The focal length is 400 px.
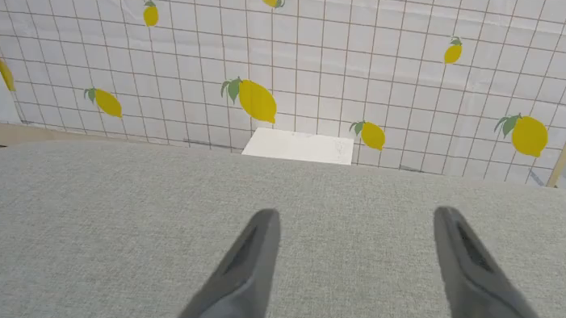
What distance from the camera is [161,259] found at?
9.89 inches

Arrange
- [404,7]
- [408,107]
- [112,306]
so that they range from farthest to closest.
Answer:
[408,107]
[404,7]
[112,306]

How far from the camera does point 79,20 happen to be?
0.883 metres

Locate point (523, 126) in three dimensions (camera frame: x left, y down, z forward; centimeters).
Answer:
(-51.1, -7.4, 78.3)

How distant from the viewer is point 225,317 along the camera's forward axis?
0.075m

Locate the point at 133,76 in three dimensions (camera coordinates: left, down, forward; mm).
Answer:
(320, -178, 925)

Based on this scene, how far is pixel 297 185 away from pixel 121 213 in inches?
5.21

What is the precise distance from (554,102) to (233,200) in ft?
2.467

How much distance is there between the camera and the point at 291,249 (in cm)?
25.6

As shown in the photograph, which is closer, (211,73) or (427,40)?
(427,40)

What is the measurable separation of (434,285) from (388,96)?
0.645 m

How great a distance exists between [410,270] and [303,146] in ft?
2.062

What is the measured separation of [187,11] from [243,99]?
199mm

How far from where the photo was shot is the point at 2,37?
942 millimetres

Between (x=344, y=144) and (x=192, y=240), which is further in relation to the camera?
(x=344, y=144)

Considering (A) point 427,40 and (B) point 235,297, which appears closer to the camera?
(B) point 235,297

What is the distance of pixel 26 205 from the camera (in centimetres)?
31.0

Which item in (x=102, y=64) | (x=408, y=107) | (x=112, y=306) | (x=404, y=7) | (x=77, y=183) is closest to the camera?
(x=112, y=306)

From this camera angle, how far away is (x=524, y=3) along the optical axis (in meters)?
0.679

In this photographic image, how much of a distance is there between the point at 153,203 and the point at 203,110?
64.6 cm

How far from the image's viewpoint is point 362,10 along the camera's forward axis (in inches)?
29.51

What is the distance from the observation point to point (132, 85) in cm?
93.6

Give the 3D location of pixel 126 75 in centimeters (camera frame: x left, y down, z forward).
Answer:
(33.7, -18.0, 92.9)
